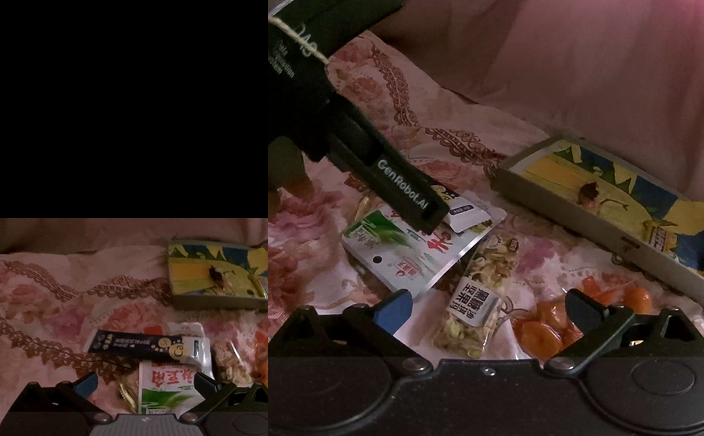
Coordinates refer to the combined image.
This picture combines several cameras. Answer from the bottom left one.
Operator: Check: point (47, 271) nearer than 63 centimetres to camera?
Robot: Yes.
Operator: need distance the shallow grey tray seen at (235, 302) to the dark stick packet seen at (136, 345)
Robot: About 19.4 centimetres, straight-line.
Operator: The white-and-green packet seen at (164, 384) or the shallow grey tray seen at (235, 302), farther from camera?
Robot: It's the shallow grey tray.
